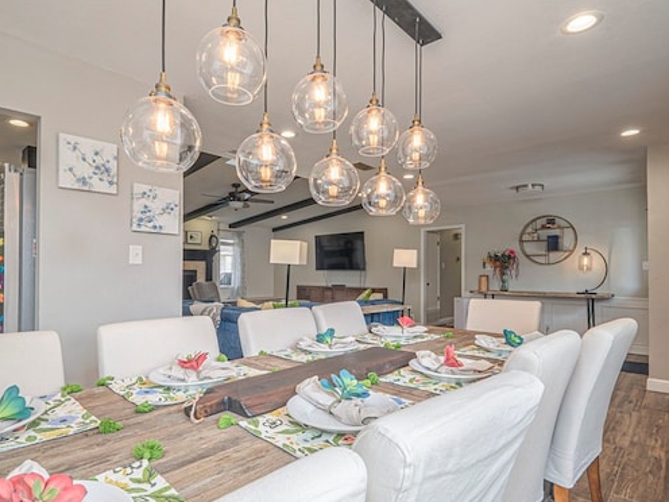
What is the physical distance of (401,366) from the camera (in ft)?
5.29

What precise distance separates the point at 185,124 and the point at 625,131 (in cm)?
384

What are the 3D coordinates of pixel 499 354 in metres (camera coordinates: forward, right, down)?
(1.86, 0.76, 0.48)

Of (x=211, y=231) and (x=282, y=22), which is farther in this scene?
(x=211, y=231)

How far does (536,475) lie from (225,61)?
172cm

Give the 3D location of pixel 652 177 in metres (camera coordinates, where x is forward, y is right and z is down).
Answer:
(4.05, 3.08, -0.71)

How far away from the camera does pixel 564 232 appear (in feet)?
21.2

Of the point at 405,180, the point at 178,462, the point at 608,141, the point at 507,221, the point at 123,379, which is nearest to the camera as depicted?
the point at 178,462

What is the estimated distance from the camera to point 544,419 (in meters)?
1.17

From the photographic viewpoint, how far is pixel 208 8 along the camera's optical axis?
195 centimetres

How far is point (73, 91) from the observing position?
2.37m

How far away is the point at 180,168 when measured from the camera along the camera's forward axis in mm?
1606

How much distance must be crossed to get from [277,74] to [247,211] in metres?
6.94

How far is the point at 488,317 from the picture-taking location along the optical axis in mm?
2849

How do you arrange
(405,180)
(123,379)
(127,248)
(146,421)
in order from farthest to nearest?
(405,180) > (127,248) > (123,379) > (146,421)

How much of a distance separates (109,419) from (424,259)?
747cm

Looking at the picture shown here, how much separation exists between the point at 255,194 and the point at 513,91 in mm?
5901

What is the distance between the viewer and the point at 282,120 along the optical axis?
3425mm

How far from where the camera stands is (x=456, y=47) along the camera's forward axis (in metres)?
2.31

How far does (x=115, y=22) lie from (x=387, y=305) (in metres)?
4.18

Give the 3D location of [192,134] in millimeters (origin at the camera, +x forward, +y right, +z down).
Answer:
(1553, -560, -456)

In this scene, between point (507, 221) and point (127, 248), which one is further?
point (507, 221)

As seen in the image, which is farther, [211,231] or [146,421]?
[211,231]
